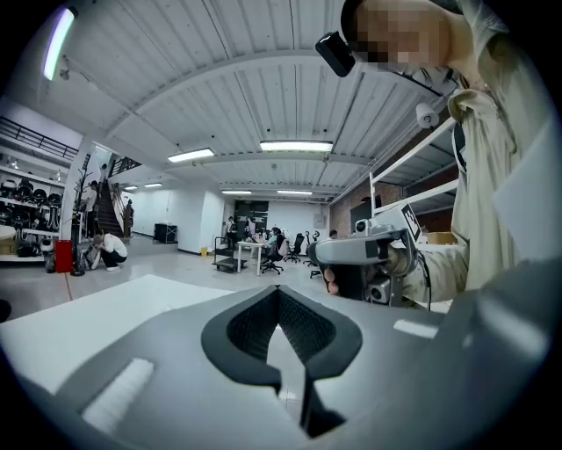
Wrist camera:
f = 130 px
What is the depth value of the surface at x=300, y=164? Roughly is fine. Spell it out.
three hundred twenty-four centimetres
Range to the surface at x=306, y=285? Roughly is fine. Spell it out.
two hundred sixty-six centimetres
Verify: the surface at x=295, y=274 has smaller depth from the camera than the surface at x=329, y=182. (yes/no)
yes
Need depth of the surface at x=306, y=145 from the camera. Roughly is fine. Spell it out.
one hundred ninety-three centimetres
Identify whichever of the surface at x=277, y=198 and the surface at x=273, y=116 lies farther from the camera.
the surface at x=277, y=198
